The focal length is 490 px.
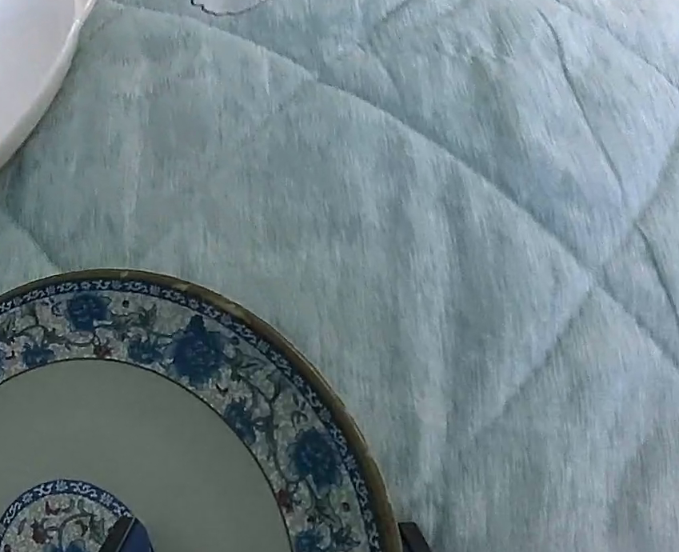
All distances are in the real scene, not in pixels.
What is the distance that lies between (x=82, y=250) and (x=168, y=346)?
52mm

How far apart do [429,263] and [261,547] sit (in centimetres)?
8.4

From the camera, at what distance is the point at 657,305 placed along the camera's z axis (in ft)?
0.40

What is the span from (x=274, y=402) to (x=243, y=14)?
0.15m

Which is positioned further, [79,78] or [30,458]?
[79,78]

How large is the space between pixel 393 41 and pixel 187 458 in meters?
0.15

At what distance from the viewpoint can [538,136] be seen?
14.2 centimetres

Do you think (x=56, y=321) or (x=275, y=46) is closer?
(x=56, y=321)

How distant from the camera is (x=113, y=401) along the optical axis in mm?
117

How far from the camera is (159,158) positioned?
15.0 cm

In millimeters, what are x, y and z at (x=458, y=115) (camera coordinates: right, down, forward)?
(38, -51, 146)

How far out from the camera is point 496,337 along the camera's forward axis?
0.12m

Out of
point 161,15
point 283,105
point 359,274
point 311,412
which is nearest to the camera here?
point 311,412

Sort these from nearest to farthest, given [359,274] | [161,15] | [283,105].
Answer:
1. [359,274]
2. [283,105]
3. [161,15]

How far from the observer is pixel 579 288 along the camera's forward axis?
0.13 m

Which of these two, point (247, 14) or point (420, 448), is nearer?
point (420, 448)

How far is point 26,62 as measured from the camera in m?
0.18

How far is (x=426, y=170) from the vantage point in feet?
0.46

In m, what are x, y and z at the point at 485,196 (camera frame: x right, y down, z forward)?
(0.042, -0.024, 0.136)

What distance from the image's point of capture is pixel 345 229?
136 millimetres

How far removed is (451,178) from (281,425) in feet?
0.27

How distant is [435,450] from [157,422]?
0.07 meters

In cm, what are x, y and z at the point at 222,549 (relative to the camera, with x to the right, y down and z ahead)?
(-2.7, 6.4, 10.1)
